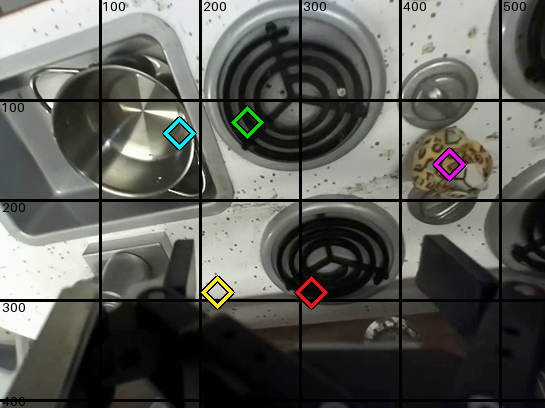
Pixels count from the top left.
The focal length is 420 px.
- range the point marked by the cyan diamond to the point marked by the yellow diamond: 18.8 cm.
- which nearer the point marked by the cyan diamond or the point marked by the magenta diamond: The point marked by the magenta diamond.
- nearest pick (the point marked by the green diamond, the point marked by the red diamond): The point marked by the green diamond.
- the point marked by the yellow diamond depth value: 46.2 cm.
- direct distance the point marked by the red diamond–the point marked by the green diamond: 19.4 cm.
